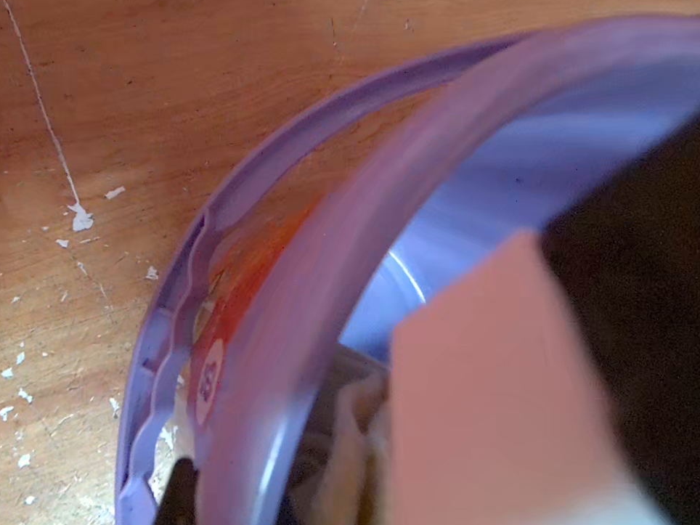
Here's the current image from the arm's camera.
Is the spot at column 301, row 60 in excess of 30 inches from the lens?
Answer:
no
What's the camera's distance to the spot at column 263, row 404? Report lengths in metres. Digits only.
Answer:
0.070
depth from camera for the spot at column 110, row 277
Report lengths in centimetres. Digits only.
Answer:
22.4
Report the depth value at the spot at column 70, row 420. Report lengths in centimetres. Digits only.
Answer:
21.6
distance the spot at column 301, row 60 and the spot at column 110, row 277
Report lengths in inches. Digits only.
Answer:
6.1
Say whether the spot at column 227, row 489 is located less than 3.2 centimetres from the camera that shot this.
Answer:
no
